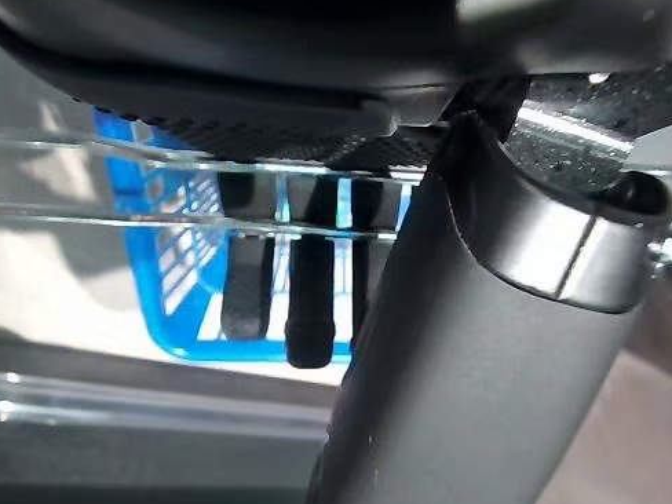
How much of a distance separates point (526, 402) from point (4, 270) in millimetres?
766

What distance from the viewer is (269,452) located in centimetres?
77.4

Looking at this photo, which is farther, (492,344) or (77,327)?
(77,327)

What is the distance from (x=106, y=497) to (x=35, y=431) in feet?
0.611

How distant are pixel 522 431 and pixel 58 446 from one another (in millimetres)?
756

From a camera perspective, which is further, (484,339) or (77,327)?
(77,327)

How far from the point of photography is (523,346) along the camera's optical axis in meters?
0.075

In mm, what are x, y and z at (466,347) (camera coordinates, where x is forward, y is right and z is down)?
(76, 23, 17)

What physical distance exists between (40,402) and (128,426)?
11.8 cm

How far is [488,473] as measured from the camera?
0.277 feet

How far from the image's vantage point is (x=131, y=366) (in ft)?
2.426

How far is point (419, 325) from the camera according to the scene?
79 mm

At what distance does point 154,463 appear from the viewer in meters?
0.714

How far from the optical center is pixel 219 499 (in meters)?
0.803

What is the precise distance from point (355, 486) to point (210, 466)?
2.509ft

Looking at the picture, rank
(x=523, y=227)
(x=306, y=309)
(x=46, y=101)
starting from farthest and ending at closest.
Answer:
(x=46, y=101), (x=306, y=309), (x=523, y=227)

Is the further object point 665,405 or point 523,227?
point 665,405

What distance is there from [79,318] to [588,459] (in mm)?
893

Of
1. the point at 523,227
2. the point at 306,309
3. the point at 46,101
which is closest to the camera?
the point at 523,227

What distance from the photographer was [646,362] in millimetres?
730

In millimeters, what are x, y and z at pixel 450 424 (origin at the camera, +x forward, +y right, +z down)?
(81, 22, 33)

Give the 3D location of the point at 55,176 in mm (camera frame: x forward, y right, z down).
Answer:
(613, -370, -97)

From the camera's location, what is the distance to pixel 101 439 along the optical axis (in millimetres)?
662
